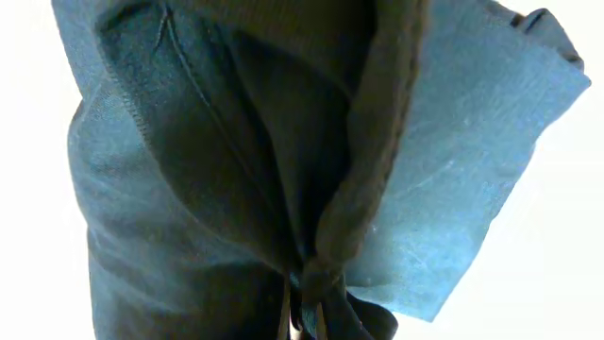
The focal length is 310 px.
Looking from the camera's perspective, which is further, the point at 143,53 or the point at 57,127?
the point at 57,127

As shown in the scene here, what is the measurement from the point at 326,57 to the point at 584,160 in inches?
5.86

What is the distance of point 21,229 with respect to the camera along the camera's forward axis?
0.796ft

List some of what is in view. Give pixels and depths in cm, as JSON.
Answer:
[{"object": "dark fabric", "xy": [189, 189], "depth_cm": 12.8}]

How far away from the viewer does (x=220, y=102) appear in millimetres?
124

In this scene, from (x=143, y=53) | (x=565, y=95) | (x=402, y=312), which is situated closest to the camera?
(x=143, y=53)

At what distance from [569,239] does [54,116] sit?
322mm

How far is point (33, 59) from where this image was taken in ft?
0.556

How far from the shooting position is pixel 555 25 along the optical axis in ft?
0.433

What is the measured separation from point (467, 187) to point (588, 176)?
0.060m

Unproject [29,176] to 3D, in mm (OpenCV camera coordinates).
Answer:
(-192, 4, 213)

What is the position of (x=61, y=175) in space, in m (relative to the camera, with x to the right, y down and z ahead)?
(-0.166, 0.003, 0.209)

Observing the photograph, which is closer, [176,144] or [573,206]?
[176,144]

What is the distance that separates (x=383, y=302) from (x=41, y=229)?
0.882ft

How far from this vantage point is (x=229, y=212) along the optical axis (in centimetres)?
12.6

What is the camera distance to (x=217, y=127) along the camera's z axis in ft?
0.414

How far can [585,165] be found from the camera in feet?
0.524

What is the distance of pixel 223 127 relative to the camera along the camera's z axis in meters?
0.126
